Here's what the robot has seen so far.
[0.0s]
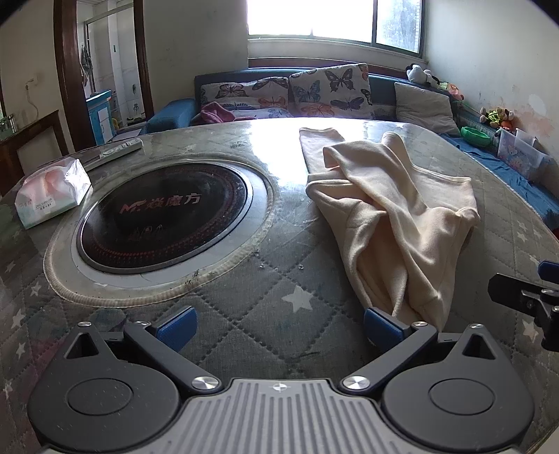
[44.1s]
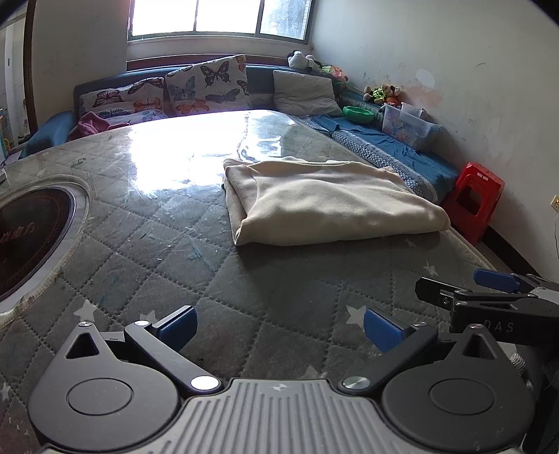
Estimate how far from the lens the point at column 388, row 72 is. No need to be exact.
1839 mm

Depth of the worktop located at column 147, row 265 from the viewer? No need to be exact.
220 mm

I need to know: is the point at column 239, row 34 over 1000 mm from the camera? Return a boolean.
true

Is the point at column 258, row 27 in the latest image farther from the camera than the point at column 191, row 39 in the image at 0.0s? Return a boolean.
true

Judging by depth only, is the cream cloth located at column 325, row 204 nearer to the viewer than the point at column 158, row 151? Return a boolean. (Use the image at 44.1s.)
true

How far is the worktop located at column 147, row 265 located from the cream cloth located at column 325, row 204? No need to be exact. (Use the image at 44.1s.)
195 mm

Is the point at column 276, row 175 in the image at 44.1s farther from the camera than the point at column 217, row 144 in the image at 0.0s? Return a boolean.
false

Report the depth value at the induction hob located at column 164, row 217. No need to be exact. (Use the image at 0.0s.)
283 mm

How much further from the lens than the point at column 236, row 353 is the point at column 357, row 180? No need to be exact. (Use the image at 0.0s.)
91 mm

